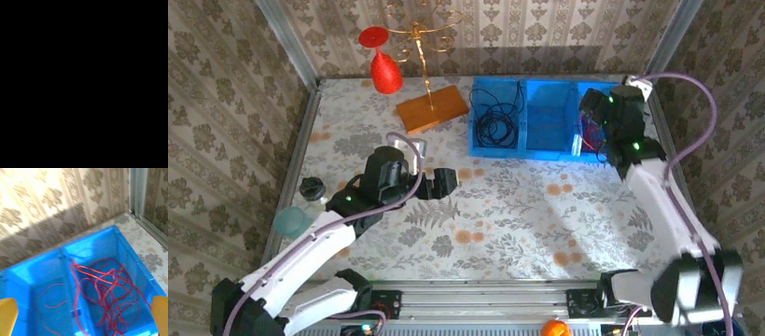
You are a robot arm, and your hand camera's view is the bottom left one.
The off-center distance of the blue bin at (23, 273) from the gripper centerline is 16.3 cm left.
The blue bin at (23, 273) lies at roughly 37.0 cm from the camera.
